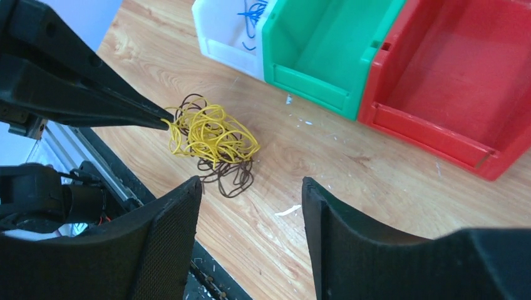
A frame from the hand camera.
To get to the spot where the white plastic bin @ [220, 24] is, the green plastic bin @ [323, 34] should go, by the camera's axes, 135 millimetres to the left, 31 millimetres up and 40 millimetres forward.
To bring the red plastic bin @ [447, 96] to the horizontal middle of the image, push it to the left.
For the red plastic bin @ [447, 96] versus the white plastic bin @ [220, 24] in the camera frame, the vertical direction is down.
